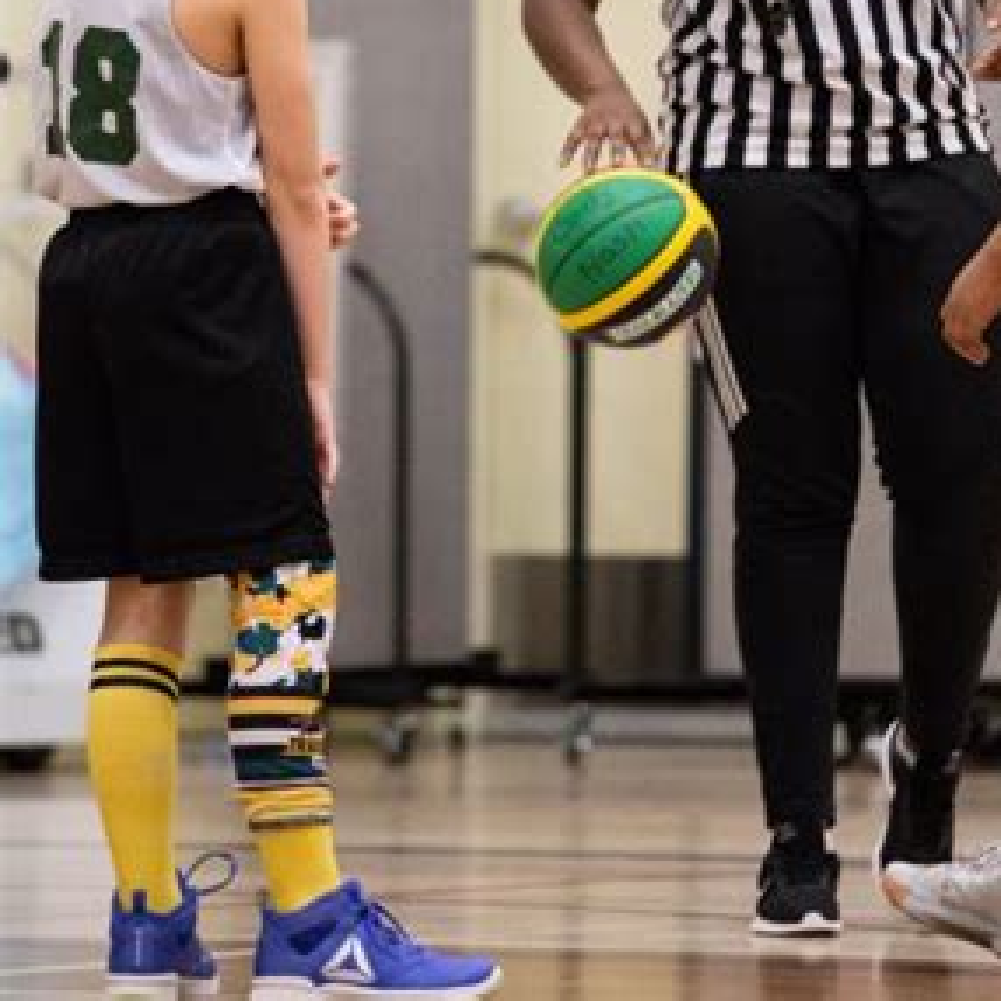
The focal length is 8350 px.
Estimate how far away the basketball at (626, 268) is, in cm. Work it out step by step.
Edge pixels: (534, 256), (717, 256)
Physical size ≈ 20.6 cm
Size in pixels = 717 − 534 = 183 px
Depth = focal length × physical size ÷ size in pixels = 8350 × 20.6 ÷ 183 = 939.9 cm
